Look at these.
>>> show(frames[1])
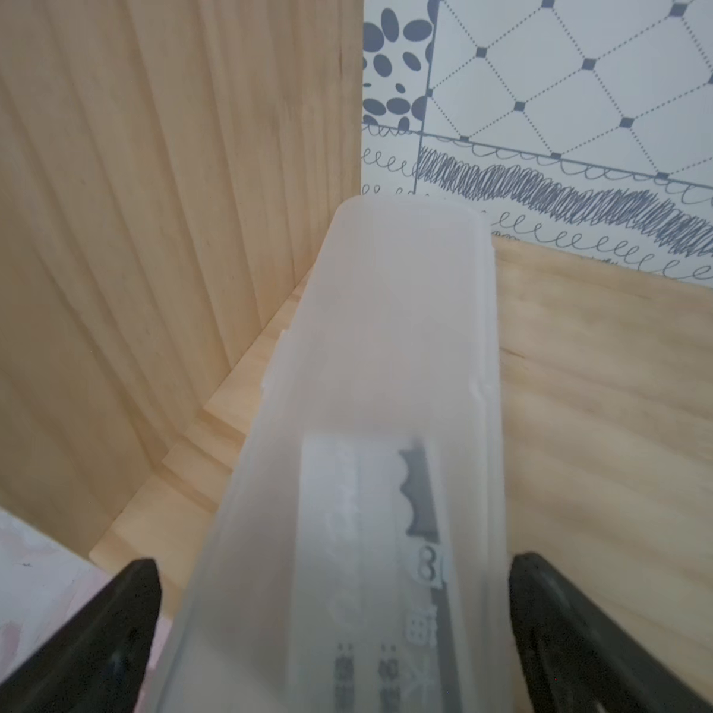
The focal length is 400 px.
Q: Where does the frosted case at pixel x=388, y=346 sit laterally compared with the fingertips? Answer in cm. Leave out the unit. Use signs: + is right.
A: +2.0
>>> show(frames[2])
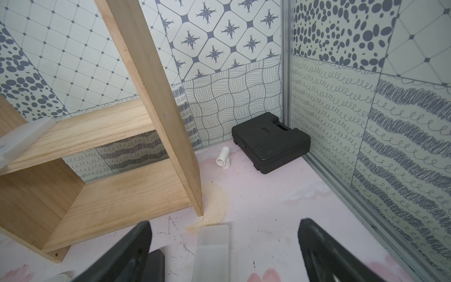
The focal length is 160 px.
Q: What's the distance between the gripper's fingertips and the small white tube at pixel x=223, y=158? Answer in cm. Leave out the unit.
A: 43.0
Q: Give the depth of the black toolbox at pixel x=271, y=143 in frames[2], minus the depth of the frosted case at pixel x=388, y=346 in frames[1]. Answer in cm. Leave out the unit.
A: 37.2
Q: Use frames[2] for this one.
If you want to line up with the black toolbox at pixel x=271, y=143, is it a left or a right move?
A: right
